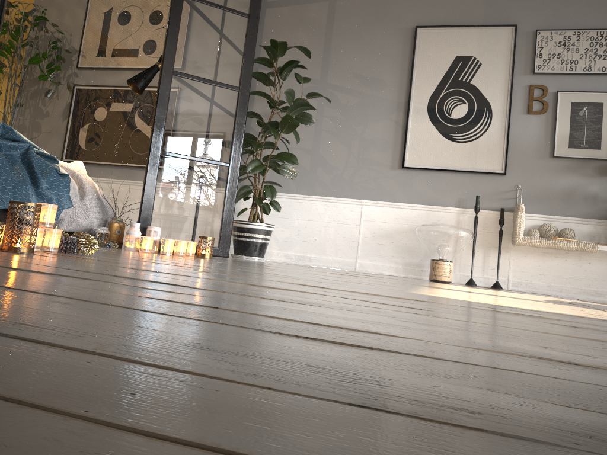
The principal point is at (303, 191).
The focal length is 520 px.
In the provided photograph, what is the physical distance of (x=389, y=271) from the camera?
4269 millimetres

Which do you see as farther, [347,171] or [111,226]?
[347,171]

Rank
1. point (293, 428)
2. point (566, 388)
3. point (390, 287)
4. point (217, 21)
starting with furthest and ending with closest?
point (217, 21) > point (390, 287) > point (566, 388) > point (293, 428)

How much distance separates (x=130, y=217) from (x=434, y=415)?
193 inches

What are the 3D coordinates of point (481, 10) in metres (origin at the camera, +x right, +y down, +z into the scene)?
(1.48, -1.50, 4.36)

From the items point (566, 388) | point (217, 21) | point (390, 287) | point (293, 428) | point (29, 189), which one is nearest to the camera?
point (293, 428)

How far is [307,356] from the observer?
26.3 inches

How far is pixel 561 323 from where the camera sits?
1589 mm

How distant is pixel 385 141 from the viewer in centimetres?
444

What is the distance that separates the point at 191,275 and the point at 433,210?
2.86 metres

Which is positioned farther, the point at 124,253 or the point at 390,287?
the point at 124,253

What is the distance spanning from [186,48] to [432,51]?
206 centimetres

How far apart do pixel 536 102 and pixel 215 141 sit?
99.4 inches

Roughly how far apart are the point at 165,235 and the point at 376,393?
10.3 ft

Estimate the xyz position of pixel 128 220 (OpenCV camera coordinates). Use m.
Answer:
(-1.68, 0.27, 5.04)

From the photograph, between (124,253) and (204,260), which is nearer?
(124,253)

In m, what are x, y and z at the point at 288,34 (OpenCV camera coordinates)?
(-0.13, -1.45, 4.84)

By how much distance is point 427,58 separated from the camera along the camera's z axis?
174 inches

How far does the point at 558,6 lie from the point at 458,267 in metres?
2.23

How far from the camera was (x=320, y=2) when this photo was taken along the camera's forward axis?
479 centimetres

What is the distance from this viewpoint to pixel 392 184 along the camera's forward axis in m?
4.38

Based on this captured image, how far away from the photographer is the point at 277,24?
192 inches

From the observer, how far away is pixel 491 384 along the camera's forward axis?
2.05 feet
